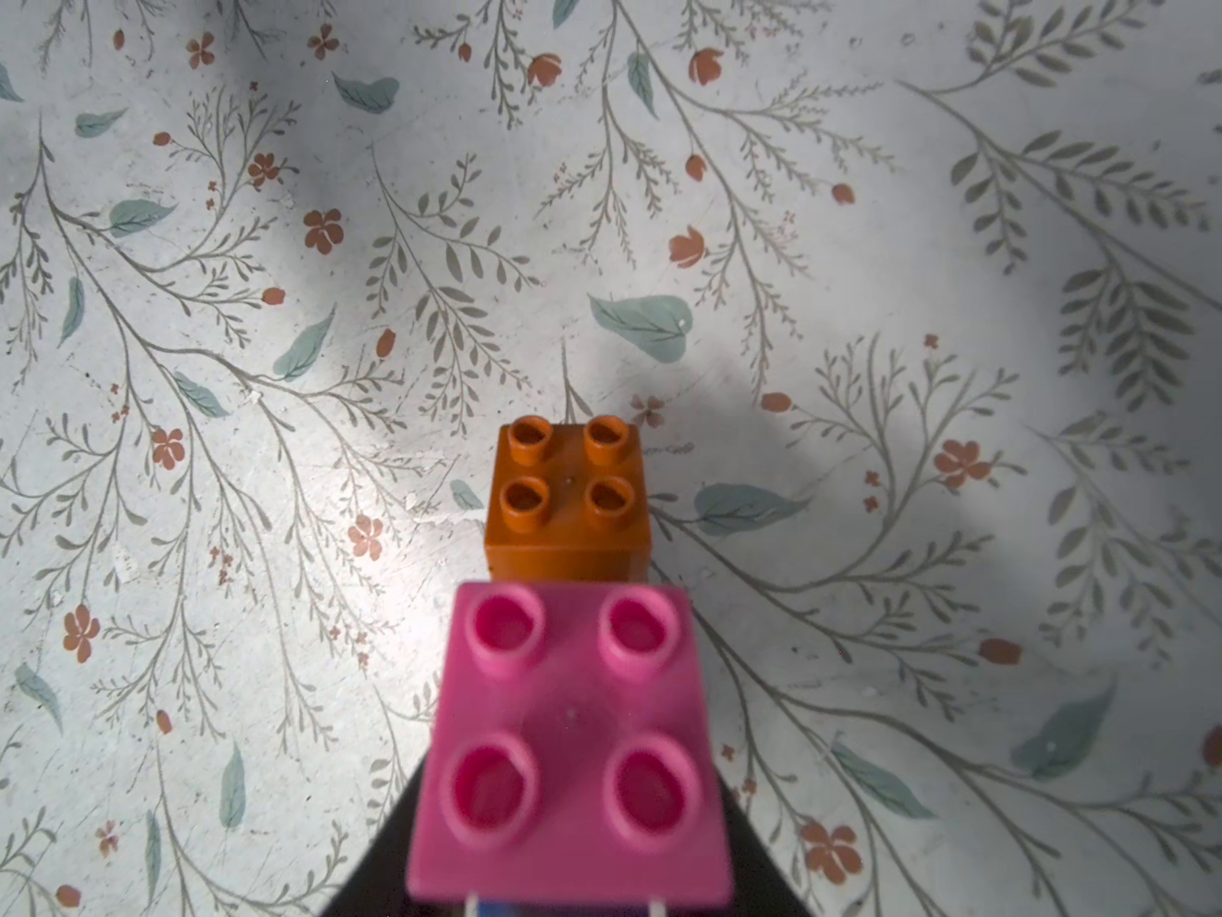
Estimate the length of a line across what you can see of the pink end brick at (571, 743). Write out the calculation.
Real span ≈ 3.2 cm
Opposite edges: (431, 742), (709, 745)
Span in pixels = sqrt((709 - 431)^2 + (745 - 742)^2) = 278 px
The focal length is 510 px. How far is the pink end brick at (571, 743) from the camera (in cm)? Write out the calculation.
Depth = focal length * real span / span in pixels = 510 * 3.2 / 278 = 5.9 cm
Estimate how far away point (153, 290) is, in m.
0.198
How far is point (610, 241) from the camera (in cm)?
16.6
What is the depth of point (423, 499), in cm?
17.2
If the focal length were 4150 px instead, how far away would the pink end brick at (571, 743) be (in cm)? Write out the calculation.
Depth = focal length * real span / span in pixels = 4150 * 3.2 / 278 = 47.8 cm
